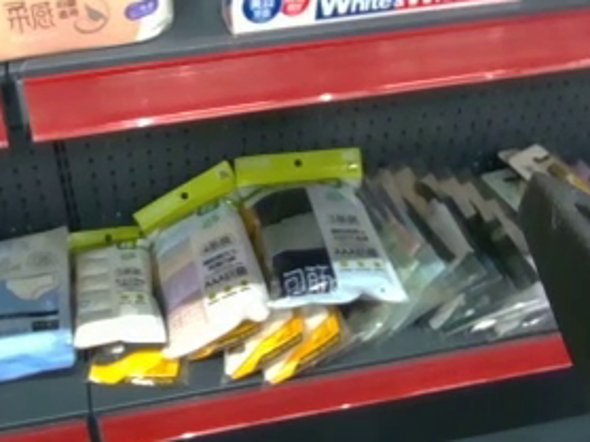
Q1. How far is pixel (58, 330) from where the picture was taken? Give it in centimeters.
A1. Estimated at 73.1 centimeters.

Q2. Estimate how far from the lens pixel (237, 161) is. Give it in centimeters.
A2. Pixel (237, 161) sits about 86.8 centimeters away.

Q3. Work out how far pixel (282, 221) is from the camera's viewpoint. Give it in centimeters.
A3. That's 79.2 centimeters.

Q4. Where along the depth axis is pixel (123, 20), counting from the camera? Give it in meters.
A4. Approximately 0.440 meters.

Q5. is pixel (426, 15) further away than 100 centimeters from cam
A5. no

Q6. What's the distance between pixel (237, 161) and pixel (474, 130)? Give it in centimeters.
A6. The distance is about 34.1 centimeters.

